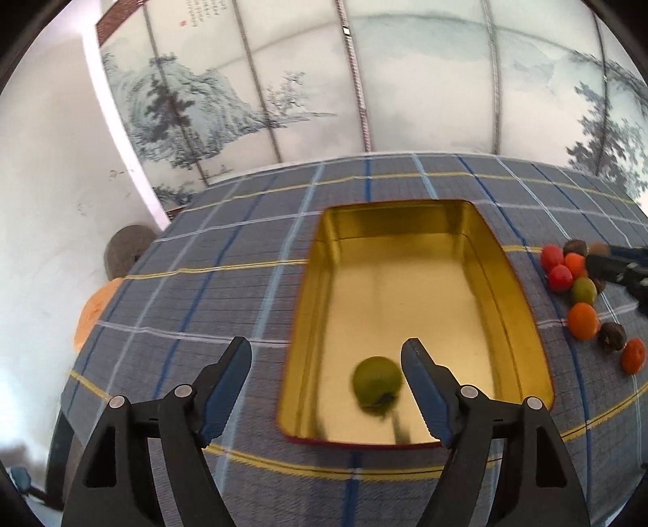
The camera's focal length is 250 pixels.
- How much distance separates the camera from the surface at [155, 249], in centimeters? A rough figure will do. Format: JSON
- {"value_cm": 42}
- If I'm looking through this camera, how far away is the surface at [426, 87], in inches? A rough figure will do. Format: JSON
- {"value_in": 23}
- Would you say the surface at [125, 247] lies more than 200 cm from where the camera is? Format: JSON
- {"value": false}
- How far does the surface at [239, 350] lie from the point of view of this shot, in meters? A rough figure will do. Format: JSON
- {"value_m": 0.10}
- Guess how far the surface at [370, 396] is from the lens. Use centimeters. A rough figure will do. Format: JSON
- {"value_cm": 14}
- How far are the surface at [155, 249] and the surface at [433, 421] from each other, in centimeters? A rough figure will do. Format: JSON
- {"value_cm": 52}
